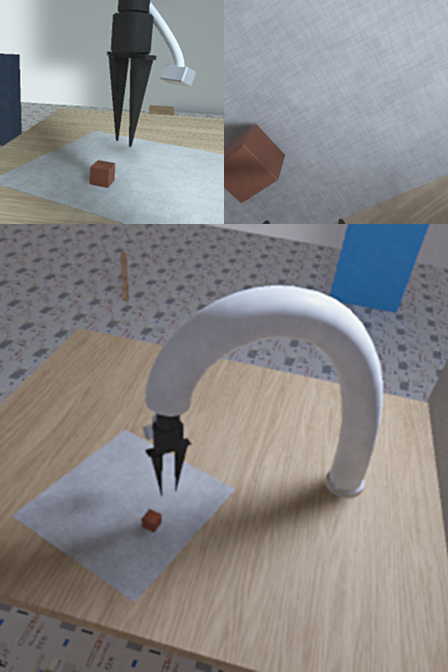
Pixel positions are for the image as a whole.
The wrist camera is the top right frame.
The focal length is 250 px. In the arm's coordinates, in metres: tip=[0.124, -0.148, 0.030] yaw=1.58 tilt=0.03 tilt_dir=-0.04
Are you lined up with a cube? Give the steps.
Cube: pixel (247, 164)
Going straight down, the gripper lands at: (312, 140)
Offset right in the picture ≈ -0.036 m
Offset up in the picture ≈ 0.000 m
Picture right, in the arm's axes = (cos(yaw), sin(yaw)) = (cos(1.58), sin(1.58)) = (-0.009, 1.000)
Picture up, in the arm's axes = (-sin(yaw), cos(yaw)) = (-1.000, -0.009)
Move = offset right × picture right + offset up × picture up = -0.036 × (-0.009, 1.000) + 0.000 × (-1.000, -0.009) = (0.000, -0.036) m
New position = tip + move = (0.124, -0.148) + (0.000, -0.036) = (0.124, -0.184) m
Distance to move = √(0.000² + (-0.036)²) = 0.036 m
Lined up (within 0.02 m)? 0.036 ≥ 0.02, so no
